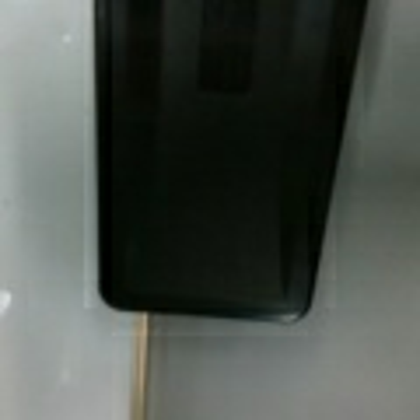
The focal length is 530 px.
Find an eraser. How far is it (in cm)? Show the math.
Pixel: (218, 159)
Opposite edges: (99, 159), (337, 159)
Size in pixels = 337 − 99 = 238 px
Actual size ≈ 4.7 cm
Distance = focal length × actual size ÷ size in pixels = 530 × 4.7 ÷ 238 = 10.5 cm
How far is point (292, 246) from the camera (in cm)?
11.3
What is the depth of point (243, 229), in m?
0.111
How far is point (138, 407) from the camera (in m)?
0.171
